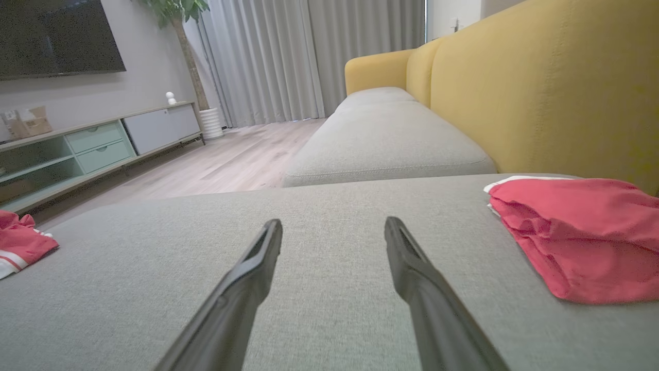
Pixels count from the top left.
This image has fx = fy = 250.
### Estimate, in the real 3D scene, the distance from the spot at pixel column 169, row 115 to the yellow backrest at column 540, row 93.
296.8 centimeters.

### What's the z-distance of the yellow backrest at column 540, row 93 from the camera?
48.7 centimeters.

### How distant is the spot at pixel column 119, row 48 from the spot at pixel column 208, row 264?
323.2 centimeters.

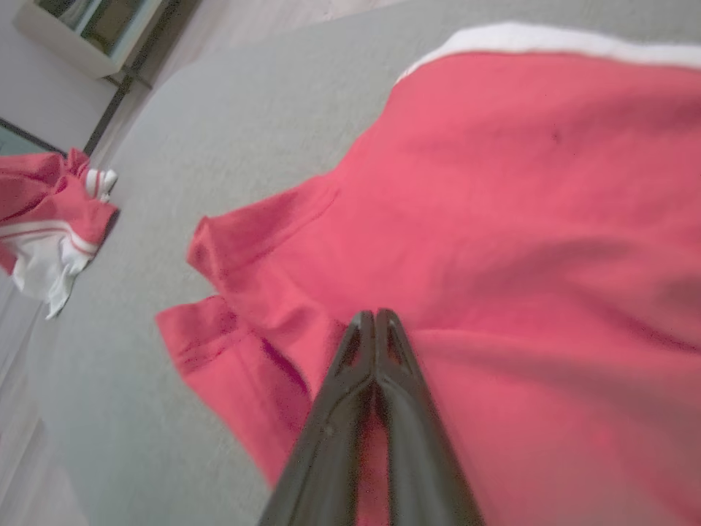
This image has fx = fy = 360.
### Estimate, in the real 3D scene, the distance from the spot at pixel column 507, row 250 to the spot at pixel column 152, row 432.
25.0 centimeters.

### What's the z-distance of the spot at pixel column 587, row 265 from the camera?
8.5 centimeters.

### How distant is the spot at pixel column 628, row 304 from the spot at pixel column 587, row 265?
1.3 centimeters.

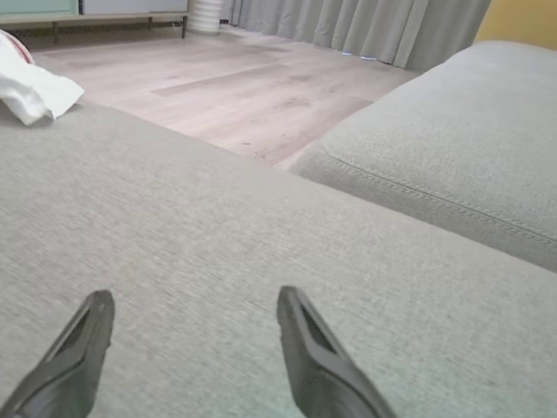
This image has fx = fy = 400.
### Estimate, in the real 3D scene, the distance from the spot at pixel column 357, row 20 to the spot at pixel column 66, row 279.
372.8 centimeters.

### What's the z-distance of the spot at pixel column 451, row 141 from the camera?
51.3 centimeters.

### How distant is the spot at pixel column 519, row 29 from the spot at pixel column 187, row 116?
182.4 centimeters.

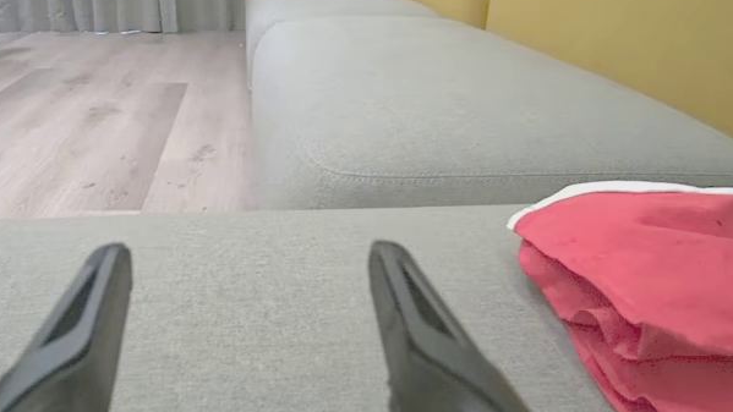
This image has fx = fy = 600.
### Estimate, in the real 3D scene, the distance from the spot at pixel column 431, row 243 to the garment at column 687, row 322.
16.5 centimeters.

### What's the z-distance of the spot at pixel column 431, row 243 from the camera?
40.3 centimeters.

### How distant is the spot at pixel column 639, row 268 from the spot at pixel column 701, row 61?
76.8 centimeters.

